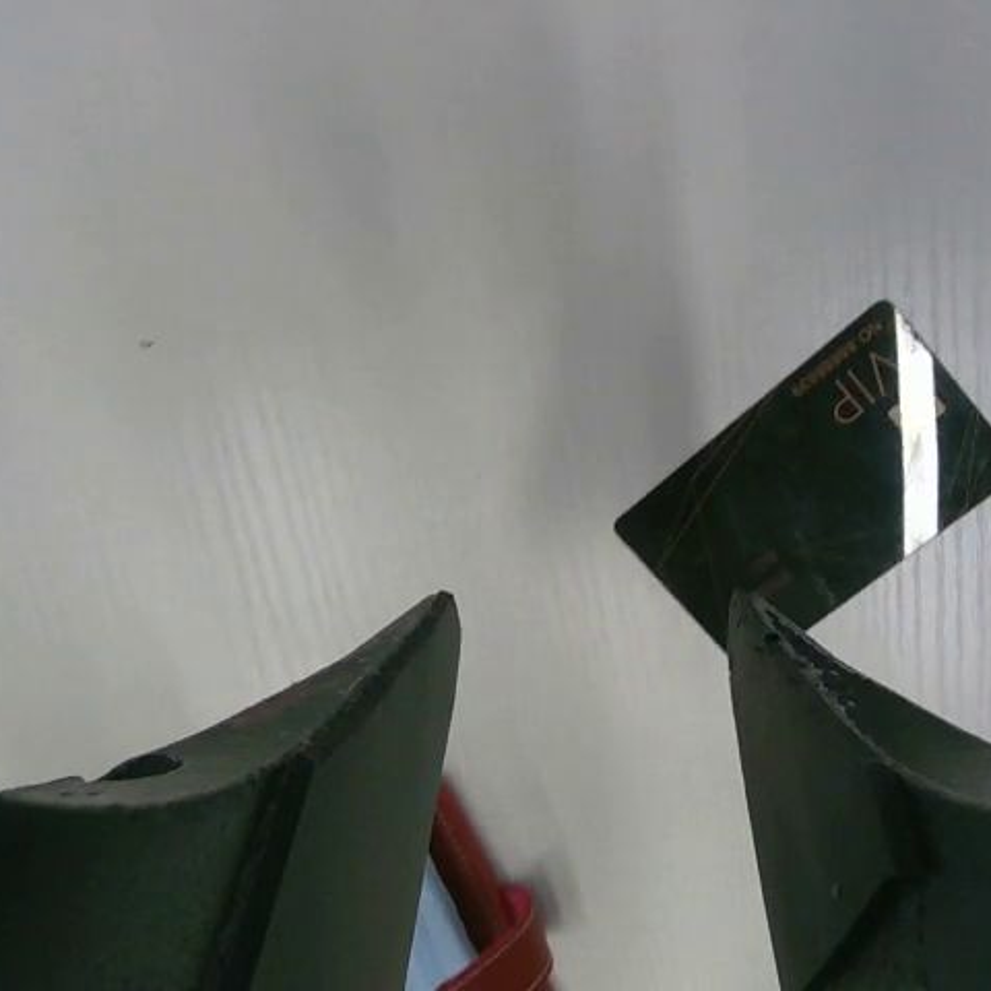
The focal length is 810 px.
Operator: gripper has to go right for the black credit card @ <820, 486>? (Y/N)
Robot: Y.
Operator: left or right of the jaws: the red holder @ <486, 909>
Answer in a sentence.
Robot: Compared with the jaws, the red holder @ <486, 909> is off to the left.
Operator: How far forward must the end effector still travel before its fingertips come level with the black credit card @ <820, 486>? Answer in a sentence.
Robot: Ignoring sideways offset, the black credit card @ <820, 486> is ahead of the fingertips along the gripper's axis by 1.9 in.
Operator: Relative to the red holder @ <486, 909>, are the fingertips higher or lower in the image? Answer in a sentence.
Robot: The fingertips are higher in the image.
